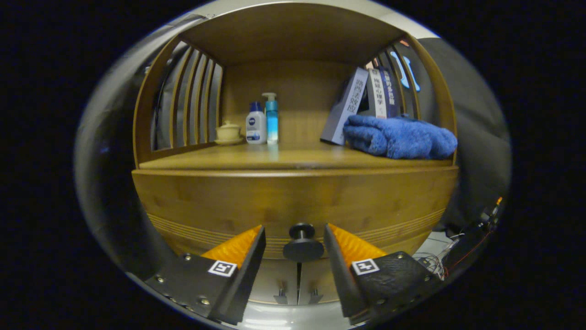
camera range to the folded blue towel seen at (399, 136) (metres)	0.144
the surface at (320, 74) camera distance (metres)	0.427
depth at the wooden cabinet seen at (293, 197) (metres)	0.137
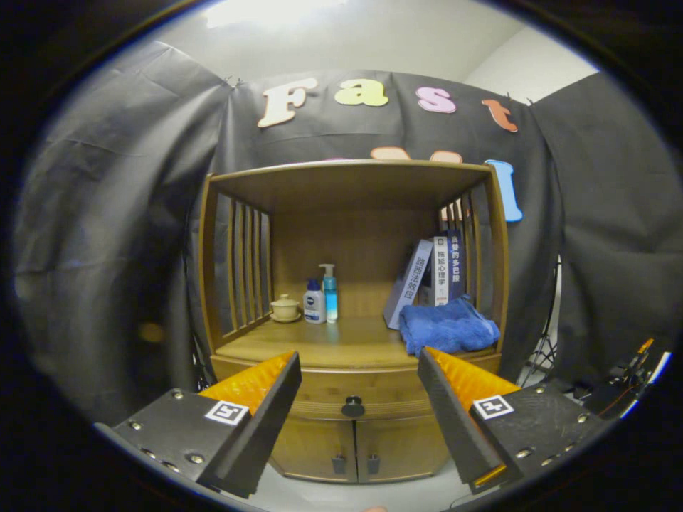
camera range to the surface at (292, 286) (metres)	0.724
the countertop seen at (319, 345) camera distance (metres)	0.441
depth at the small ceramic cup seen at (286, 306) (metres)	0.612
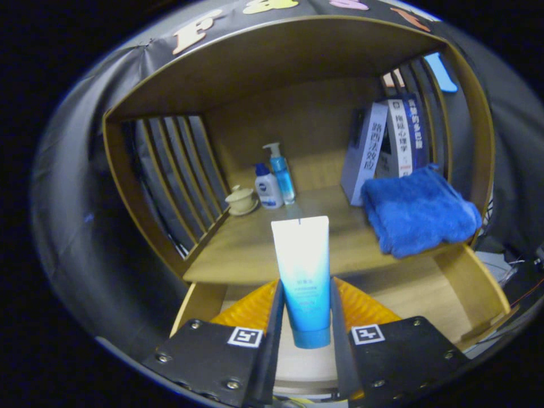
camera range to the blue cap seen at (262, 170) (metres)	0.457
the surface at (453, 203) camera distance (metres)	0.175
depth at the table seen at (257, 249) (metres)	0.346
